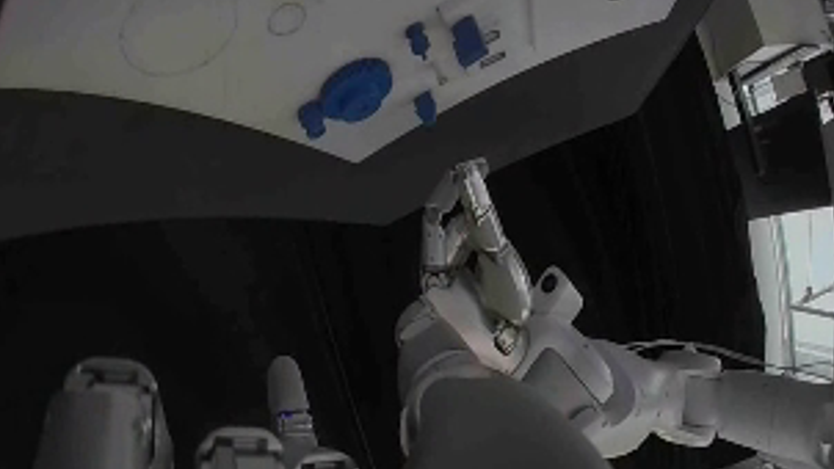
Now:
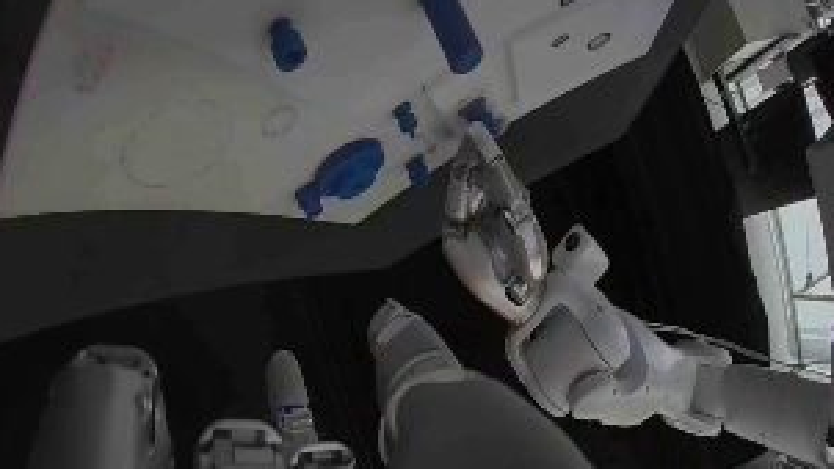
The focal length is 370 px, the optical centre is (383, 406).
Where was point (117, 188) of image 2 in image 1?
[113, 71]
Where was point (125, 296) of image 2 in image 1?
[114, 208]
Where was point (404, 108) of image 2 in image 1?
[417, 29]
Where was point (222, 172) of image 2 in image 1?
[224, 70]
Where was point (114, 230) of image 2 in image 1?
[107, 123]
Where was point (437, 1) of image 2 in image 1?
out of view
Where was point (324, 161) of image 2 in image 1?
[330, 76]
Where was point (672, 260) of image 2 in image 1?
[674, 251]
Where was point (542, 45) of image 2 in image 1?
out of view
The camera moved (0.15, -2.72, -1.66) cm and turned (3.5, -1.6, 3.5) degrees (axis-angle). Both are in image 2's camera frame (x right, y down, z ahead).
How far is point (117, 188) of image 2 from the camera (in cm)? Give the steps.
Match in image 1: (113, 71)
Lens distortion: too large to triangulate
Depth by eye ≈ 16.3 cm
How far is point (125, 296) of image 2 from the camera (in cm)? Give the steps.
Match in image 1: (114, 208)
Lens distortion: too large to triangulate
Depth by eye ≈ 28.9 cm
